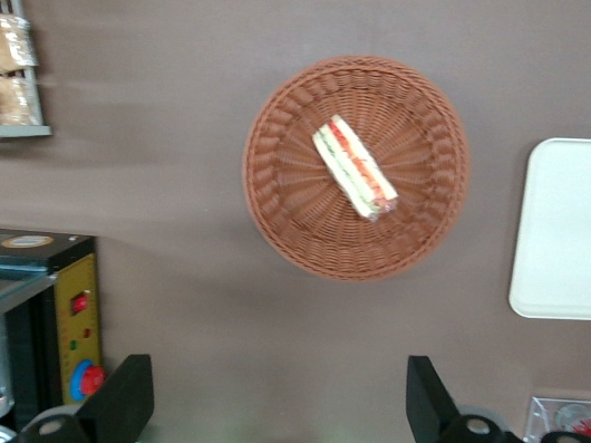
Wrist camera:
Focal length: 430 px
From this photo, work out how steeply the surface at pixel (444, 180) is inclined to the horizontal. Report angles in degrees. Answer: 59 degrees
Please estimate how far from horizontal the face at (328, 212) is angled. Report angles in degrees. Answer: 1 degree
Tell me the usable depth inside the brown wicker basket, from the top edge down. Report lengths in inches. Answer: 2in
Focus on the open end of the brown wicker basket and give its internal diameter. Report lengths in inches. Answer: 11in
